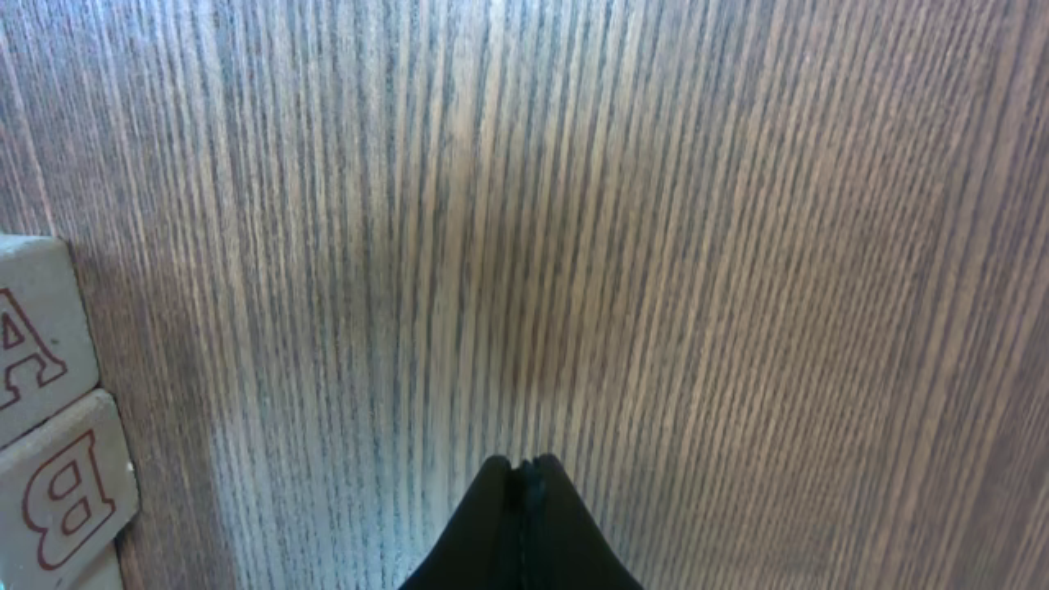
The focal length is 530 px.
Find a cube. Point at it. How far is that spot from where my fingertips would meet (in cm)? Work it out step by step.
Where the fingertips would meet: pixel (520, 485), depth ≈ 9.5 cm
Cube: pixel (49, 366), depth ≈ 9.0 cm
Ahead = object depth − fingertip depth = 9.0 − 9.5 = -0.5 cm
Right of the fingertips ≈ -8.0 cm
Down from the fingertips ≈ -2.2 cm
Distance = √(ahead² + right² + down²) = √((-0.5)² + (-8.0)² + (-2.2)²) = 8.3 cm
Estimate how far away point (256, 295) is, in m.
0.099
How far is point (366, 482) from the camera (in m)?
0.112
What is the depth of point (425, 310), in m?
0.101
